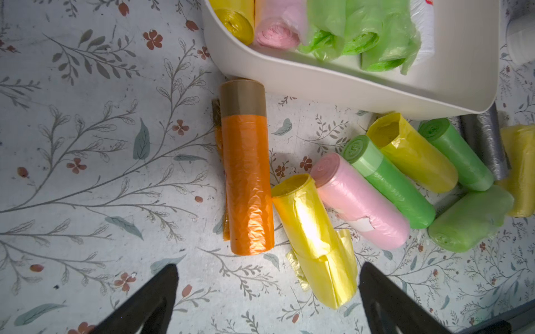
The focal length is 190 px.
What up/down adjustment of the end effector, in its own frame, centers it on the orange roll near x=247, y=179? Give it in centimetres.
0.5 centimetres up
If the hand keeps moving straight where it points, how far until the fingertips are level with the orange roll near x=247, y=179?
A: 8.0 centimetres B: 2.5 centimetres C: 5.4 centimetres D: 3.7 centimetres
A: 8.0 centimetres
In the left-right direction, how far is the yellow roll near x=313, y=231 from the fingers?
A: 4.4 centimetres to the right B: 4.4 centimetres to the left
A: 4.4 centimetres to the right
I need the approach-axis distance from the fingertips to the yellow roll near x=313, y=231.
A: 7.0 centimetres B: 11.7 centimetres
A: 7.0 centimetres
Can you confirm the orange roll near x=247, y=179 lies to the right of the end effector?
A: No B: Yes
A: No
my fingertips and the pink roll near x=359, y=202, less than 6 centimetres apart?
A: Yes B: No
B: No
